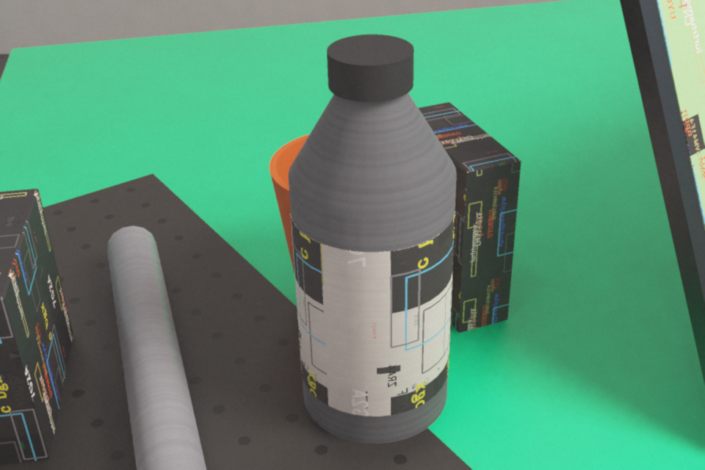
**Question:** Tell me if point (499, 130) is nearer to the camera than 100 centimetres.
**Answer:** yes

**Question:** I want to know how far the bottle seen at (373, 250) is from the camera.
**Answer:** 31.5 centimetres

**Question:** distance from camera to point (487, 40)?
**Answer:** 76.1 centimetres

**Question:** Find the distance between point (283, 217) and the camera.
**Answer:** 40.8 centimetres

